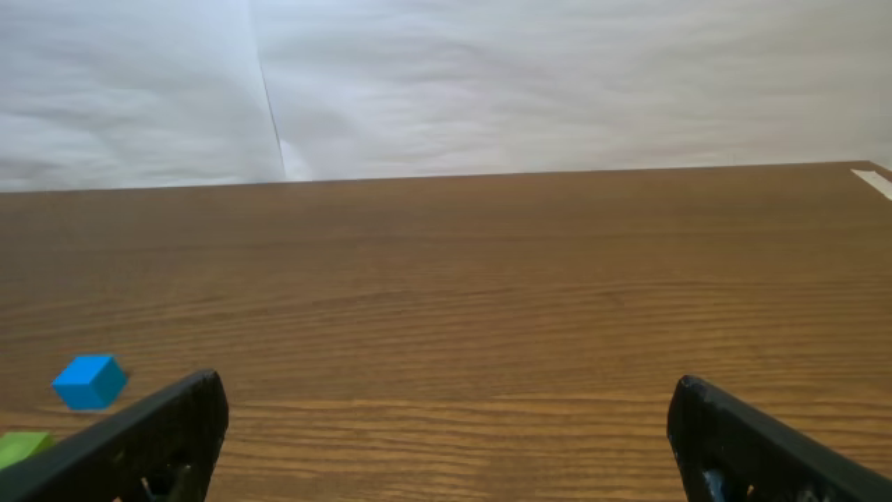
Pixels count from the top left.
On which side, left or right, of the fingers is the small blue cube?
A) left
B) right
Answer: A) left
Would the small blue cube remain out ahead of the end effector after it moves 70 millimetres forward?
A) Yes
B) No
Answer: A) Yes
